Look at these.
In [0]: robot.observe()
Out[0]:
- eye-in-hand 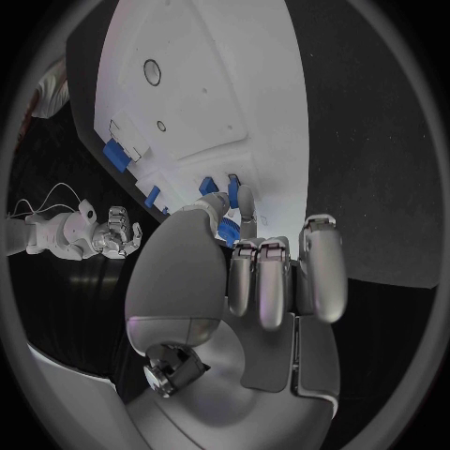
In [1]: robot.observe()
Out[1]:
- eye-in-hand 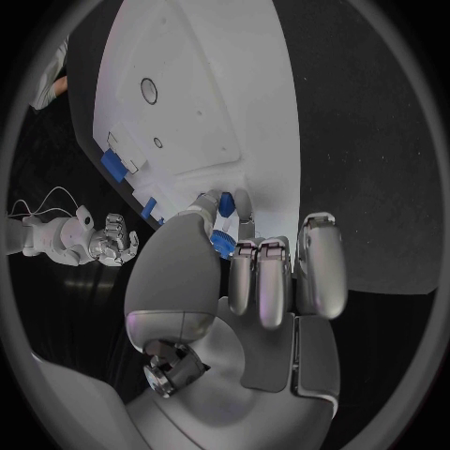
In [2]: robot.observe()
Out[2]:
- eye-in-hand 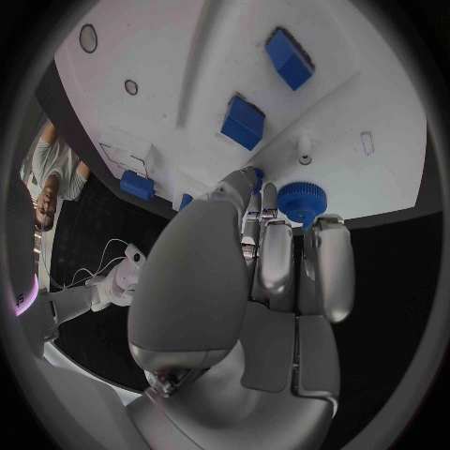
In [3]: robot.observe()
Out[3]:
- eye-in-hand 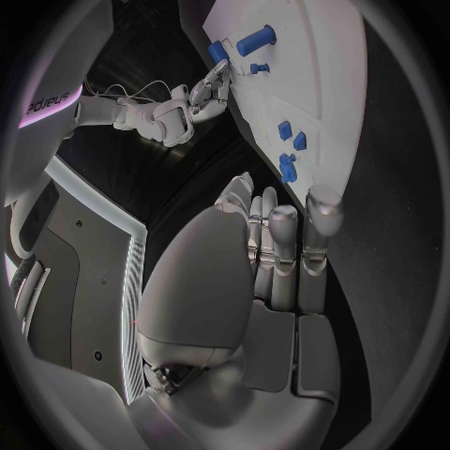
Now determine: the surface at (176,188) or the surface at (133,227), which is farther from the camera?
The surface at (133,227).
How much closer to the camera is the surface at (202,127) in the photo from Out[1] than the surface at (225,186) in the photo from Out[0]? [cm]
5.7 centimetres.
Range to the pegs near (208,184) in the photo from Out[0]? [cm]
14.7 centimetres.
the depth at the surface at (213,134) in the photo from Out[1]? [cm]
9.6 centimetres.
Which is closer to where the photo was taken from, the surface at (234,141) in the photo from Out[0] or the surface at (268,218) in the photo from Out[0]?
The surface at (234,141) in the photo from Out[0].
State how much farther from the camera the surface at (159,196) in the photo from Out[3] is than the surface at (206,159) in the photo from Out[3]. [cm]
24.7 centimetres.
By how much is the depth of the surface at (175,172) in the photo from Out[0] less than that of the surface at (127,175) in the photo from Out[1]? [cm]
6.6 centimetres.
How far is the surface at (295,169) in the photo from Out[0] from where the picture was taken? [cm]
10.5 centimetres.
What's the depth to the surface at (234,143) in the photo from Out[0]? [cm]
11.0 centimetres.
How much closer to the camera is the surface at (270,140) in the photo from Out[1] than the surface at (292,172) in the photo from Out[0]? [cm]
2.1 centimetres.
